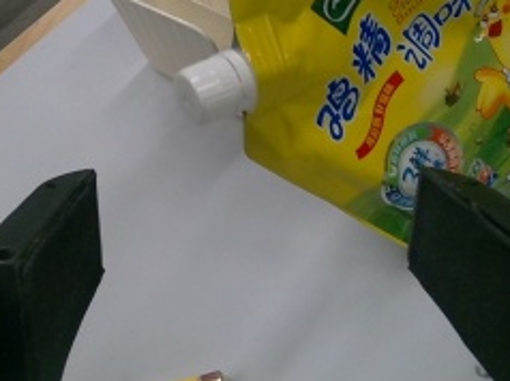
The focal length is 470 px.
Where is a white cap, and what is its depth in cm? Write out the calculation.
Pixel: (215, 82)
Opposite edges: (186, 102), (252, 73)
Size in the image = √((252 - 186)² + (102 - 73)²) = 72 px
Actual size ≈ 2.3 cm
Depth = focal length · actual size / size in the image = 470 · 2.3 / 72 = 15.0 cm
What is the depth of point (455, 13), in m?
0.199
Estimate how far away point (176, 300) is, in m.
0.278
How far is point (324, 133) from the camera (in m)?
0.178
